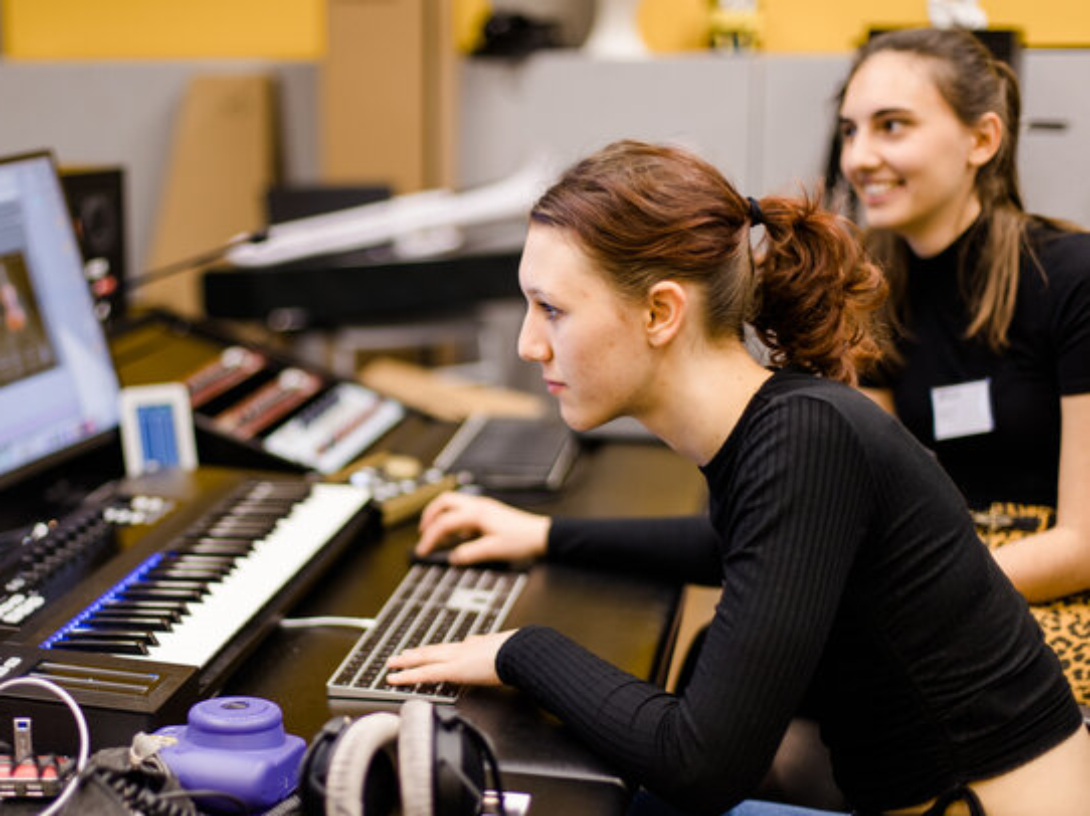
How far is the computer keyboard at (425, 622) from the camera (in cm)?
154.5
